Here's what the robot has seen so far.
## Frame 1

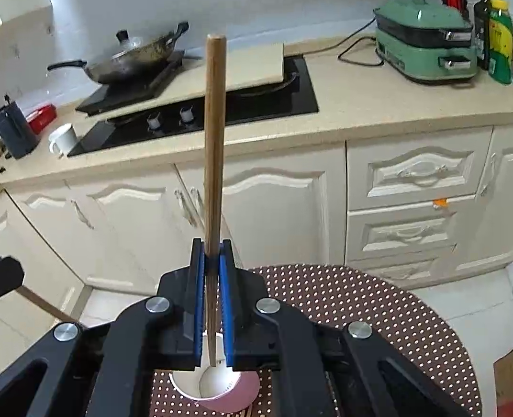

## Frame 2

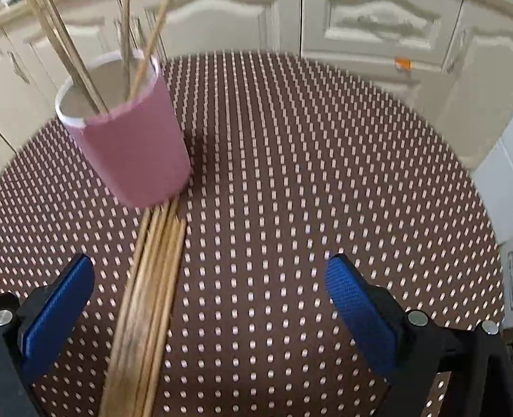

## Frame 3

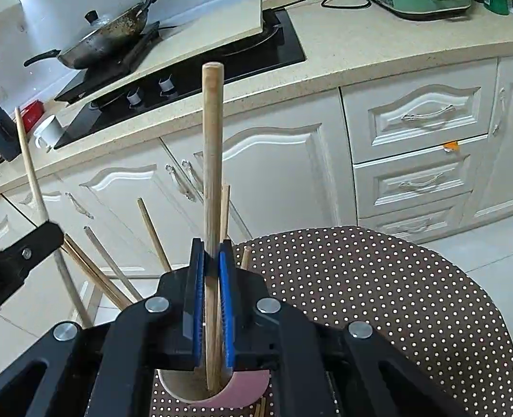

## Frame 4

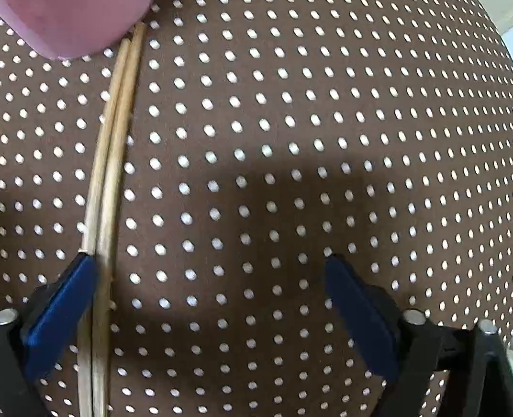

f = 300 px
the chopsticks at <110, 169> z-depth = 3.8 inches
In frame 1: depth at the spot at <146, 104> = 27.5 inches
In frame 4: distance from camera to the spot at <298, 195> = 4.2 inches
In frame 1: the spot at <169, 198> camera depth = 30.3 inches
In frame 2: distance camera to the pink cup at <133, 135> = 6.8 inches
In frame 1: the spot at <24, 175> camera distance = 31.2 inches
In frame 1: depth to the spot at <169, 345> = 2.7 inches
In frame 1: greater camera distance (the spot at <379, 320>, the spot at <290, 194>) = The spot at <290, 194>
